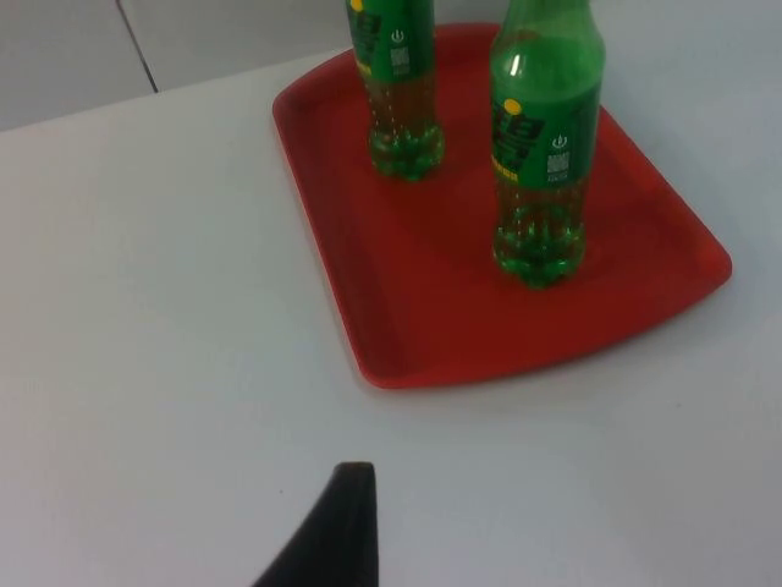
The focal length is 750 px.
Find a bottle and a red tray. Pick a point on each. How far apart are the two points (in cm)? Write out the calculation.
Bottle: pixel (550, 49), depth: about 38.2 cm
Red tray: pixel (433, 314), depth: about 50.8 cm
Difference across the image: about 14.6 cm
Depth difference = 50.8 - 38.2 = 12.6 cm
Distance = sqrt(difference across the image^2 + depth difference^2) = sqrt(14.6^2 + 12.6^2) = 19.3 cm
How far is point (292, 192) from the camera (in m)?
0.61
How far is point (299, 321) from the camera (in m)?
0.52
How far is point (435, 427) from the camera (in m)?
0.46
